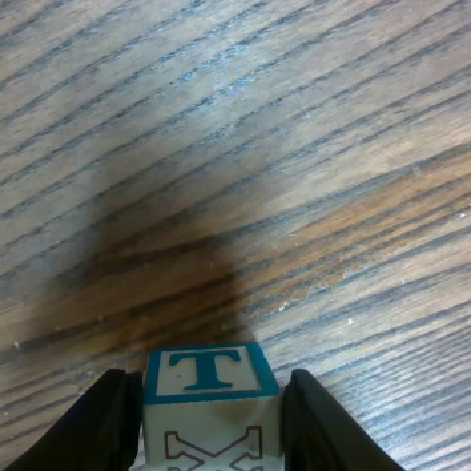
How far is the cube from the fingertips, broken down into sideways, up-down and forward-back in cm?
0.4 centimeters to the right, 0.3 centimeters up, 0.1 centimeters back
